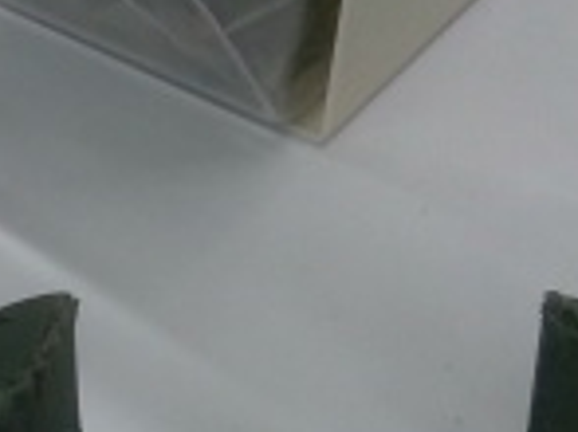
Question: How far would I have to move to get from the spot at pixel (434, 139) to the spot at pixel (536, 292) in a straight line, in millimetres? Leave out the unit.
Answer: 52

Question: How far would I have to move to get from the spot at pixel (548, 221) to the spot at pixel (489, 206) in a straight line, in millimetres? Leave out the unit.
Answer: 14

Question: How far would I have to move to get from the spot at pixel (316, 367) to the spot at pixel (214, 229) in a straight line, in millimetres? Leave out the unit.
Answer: 45

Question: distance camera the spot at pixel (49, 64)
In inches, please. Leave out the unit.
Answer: 9.6

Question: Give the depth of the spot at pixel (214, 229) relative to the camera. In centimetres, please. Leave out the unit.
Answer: 20.1

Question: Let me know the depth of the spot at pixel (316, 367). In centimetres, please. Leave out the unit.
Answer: 17.5

